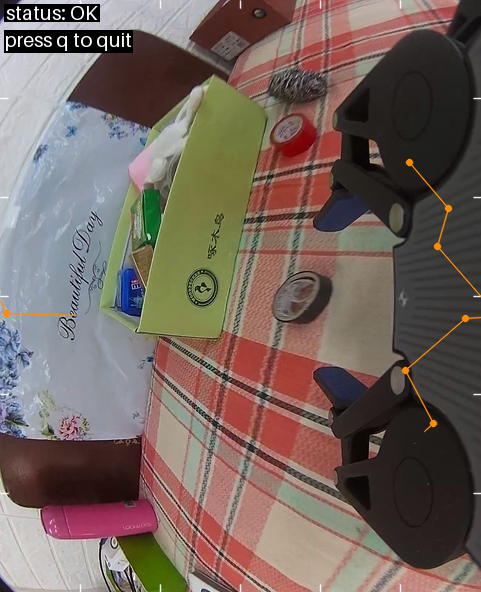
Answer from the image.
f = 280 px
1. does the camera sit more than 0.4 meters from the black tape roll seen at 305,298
Nope
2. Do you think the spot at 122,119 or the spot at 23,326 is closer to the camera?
The spot at 23,326
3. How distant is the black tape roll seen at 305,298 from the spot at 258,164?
0.177 meters
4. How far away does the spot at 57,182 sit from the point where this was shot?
0.273 meters
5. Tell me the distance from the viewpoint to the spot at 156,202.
0.276 meters
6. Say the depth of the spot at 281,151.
0.247 meters
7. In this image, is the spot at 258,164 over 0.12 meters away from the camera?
Yep
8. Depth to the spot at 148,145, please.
0.304 meters
